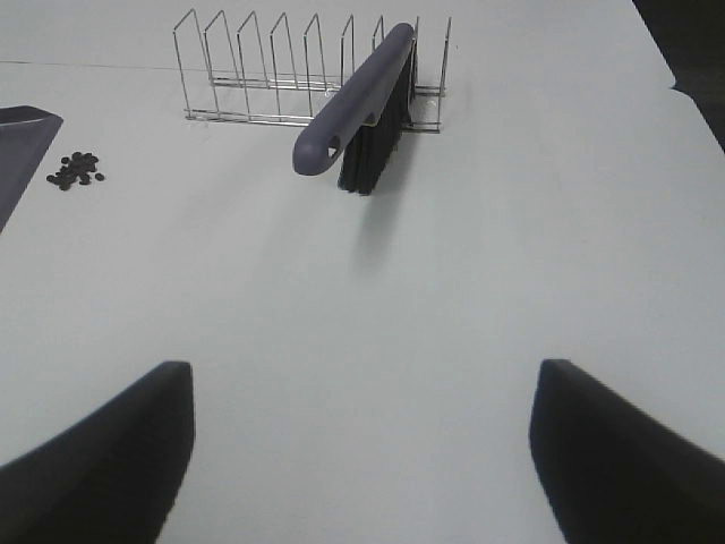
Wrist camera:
<question>Please identify which of the surface at 701,475 and the beans at 75,170 is nearest the camera.
(A) the surface at 701,475 (B) the beans at 75,170</question>
<answer>A</answer>
<question>The surface at 31,467 is it farther from camera than the surface at 693,209?
(A) No (B) Yes</question>
<answer>A</answer>
<question>the depth at the surface at 178,124?
(A) 13.8 cm (B) 65.5 cm (C) 39.0 cm (D) 23.2 cm</question>
<answer>B</answer>
<question>Give me the depth of the surface at 714,294.
(A) 14.3 cm (B) 85.7 cm (C) 26.0 cm (D) 47.2 cm</question>
<answer>D</answer>
<question>Let me check the distance from the surface at 701,475 to the beans at 75,170.
(A) 213.2 cm (B) 34.3 cm (C) 63.1 cm (D) 116.0 cm</question>
<answer>C</answer>
<question>What distance is there between the surface at 313,517 and the surface at 714,294?
(A) 304.2 cm (B) 74.1 cm (C) 150.1 cm (D) 36.6 cm</question>
<answer>D</answer>
<question>Quick check: how far is the surface at 31,467 from the surface at 693,209?
(A) 23.9 cm (B) 59.5 cm (C) 37.7 cm</question>
<answer>B</answer>
<question>Where along the depth axis is the surface at 313,517, counting from the camera?
(A) 17.5 cm (B) 35.0 cm (C) 8.8 cm (D) 4.4 cm</question>
<answer>B</answer>
